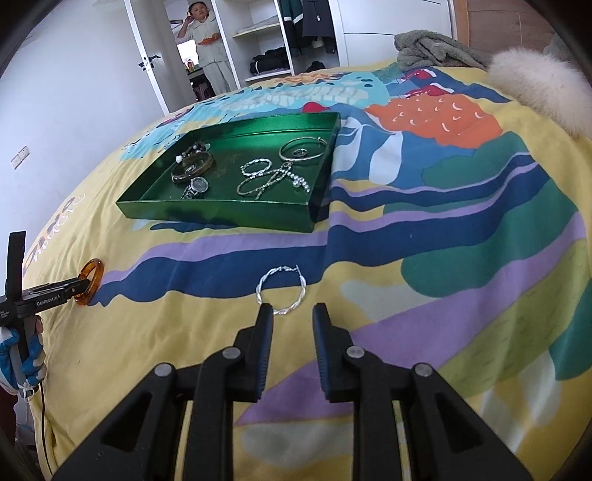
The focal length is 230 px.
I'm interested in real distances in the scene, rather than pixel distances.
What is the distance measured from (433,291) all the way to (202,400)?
141 mm

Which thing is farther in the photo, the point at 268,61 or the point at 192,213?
the point at 268,61

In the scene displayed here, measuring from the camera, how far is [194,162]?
33.8 cm

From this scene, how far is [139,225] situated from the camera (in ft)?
0.869

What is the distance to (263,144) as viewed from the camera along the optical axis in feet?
1.071

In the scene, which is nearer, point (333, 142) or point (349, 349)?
point (349, 349)

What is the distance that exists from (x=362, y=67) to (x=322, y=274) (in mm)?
1070

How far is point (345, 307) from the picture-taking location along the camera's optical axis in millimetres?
130

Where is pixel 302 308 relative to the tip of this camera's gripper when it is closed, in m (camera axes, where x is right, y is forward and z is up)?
(0.006, 0.025, -0.005)

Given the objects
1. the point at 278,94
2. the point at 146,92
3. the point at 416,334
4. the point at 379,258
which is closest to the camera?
the point at 416,334

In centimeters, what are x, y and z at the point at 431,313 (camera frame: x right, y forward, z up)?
(8.7, 11.9, -4.0)

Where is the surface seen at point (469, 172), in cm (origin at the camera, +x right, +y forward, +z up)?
(17.6, 16.7, 7.6)

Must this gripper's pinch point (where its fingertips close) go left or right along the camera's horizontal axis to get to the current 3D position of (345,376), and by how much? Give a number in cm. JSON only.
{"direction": "right", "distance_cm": 1.7}

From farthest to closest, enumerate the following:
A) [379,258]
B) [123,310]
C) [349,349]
[123,310] > [379,258] > [349,349]

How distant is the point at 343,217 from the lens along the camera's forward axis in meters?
0.176

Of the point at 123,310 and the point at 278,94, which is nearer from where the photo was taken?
the point at 123,310

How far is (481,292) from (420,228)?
69 mm

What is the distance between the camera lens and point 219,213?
0.702 feet

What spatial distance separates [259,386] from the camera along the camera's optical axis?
0.220 feet

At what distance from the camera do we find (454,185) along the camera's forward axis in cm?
17.0

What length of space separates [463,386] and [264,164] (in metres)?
0.308

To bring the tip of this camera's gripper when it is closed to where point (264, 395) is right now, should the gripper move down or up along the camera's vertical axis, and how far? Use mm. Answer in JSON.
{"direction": "down", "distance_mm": 49}

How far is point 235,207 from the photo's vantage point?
200 millimetres

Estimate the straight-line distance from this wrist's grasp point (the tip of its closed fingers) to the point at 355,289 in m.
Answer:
0.040

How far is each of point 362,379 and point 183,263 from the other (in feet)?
0.622

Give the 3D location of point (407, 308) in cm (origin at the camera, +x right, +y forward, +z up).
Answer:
(7.1, 12.6, -3.7)

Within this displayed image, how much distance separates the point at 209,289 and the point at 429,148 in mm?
276
